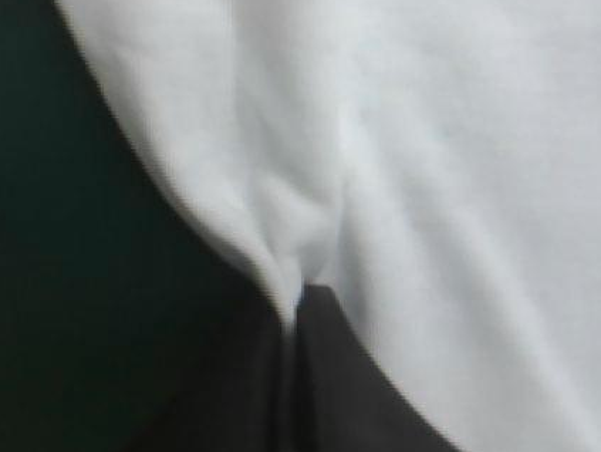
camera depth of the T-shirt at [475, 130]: 120mm
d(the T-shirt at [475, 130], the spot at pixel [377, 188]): 20mm
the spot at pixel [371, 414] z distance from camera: 81mm
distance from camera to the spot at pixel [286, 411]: 117mm
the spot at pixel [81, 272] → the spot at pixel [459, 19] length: 76mm
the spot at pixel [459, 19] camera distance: 113mm
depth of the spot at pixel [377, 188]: 120mm
